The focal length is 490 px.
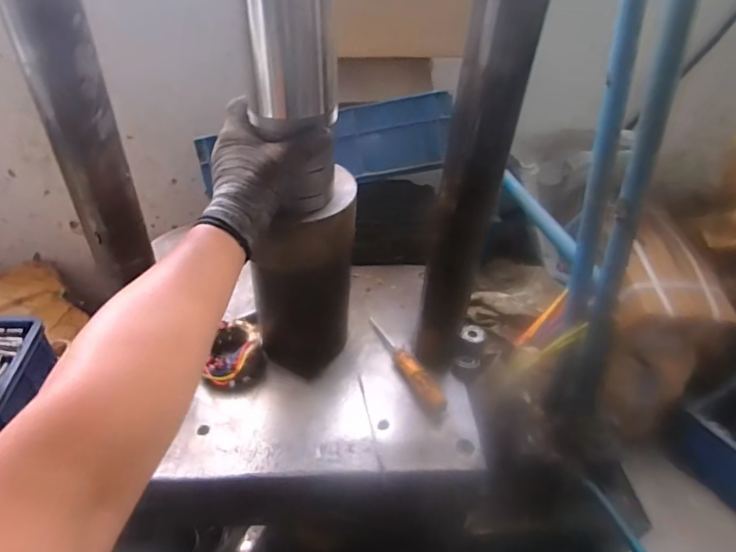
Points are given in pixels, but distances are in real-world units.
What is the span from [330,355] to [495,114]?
38.4 centimetres

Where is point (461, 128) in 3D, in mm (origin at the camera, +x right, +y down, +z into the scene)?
(92, -147, 498)

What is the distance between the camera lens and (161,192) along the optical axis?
1.102 metres

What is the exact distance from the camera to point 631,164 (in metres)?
0.523

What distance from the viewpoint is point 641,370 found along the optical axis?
3.497 feet

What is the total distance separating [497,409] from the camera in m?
0.738

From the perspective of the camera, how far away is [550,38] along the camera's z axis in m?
0.985

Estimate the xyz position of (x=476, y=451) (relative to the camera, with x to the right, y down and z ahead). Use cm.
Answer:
(13.2, 21.4, 61.2)

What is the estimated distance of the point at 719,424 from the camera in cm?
106.2

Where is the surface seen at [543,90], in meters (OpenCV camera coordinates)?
(0.362, -0.384, 1.043)

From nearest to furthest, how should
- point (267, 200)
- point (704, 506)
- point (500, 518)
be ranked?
1. point (267, 200)
2. point (500, 518)
3. point (704, 506)

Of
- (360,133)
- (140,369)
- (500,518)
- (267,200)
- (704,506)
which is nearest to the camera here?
(140,369)

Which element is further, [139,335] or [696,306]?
[696,306]

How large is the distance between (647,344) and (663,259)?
178 mm

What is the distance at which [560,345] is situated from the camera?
2.226ft

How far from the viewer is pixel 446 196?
545 mm

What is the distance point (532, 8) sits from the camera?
42.3 centimetres

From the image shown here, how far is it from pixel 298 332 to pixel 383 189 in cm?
39.2

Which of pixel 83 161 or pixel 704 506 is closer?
pixel 83 161

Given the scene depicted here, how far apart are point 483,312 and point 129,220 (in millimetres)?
582

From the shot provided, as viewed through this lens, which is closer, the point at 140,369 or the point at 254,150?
the point at 140,369

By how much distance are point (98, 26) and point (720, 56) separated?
1.283 metres

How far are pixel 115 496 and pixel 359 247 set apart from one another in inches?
28.86
